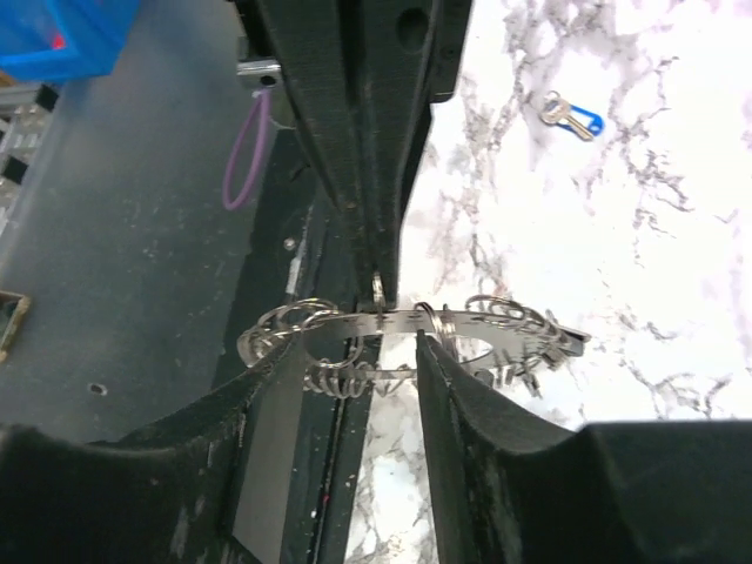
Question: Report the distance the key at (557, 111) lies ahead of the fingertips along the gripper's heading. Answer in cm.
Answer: approx. 30 cm

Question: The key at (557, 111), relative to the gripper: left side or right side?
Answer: right

